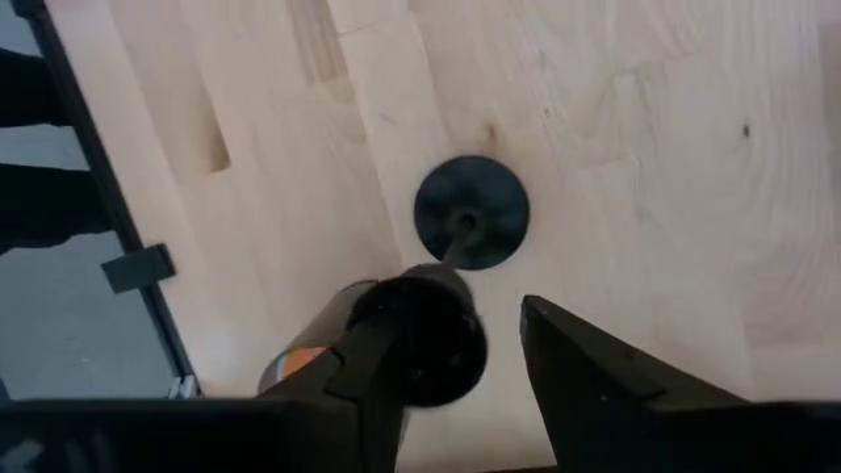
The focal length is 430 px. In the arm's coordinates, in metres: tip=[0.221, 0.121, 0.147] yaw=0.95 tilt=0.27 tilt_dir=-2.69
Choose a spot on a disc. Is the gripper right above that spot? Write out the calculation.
Disc: pixel (471, 192)
Spot straight below the gripper: (464, 312)
Error right in the image ≈ -0.018 m
Error up in the image ≈ 0.014 m
Image right, in the arm's axes = (cos(yaw), sin(yaw)) = (cos(0.95), sin(0.95)) = (0.582, 0.813)
Image up, in the arm's axes = (-sin(yaw), cos(yaw)) = (-0.813, 0.582)
Move = error right × image right + error up × image up = -0.018 × (0.582, 0.813) + 0.014 × (-0.813, 0.582) = (-0.022, -0.006) m
Target = tip + move = (0.221, 0.121) + (-0.022, -0.006) = (0.199, 0.115) m
Distance to move = √((-0.022)² + (-0.006)²) = 0.023 m
Lined up (within 0.02 m)? 0.023 ≥ 0.02, so no
